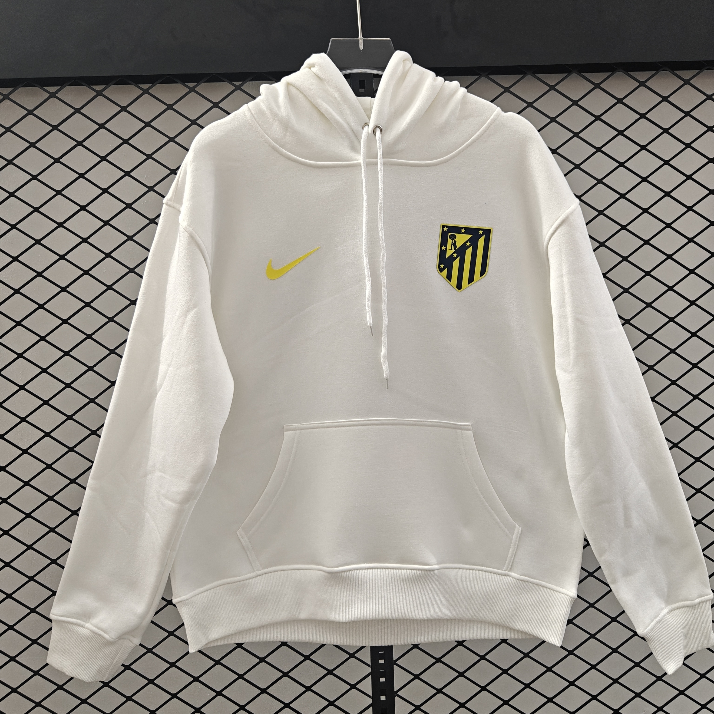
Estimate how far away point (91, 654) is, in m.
0.77
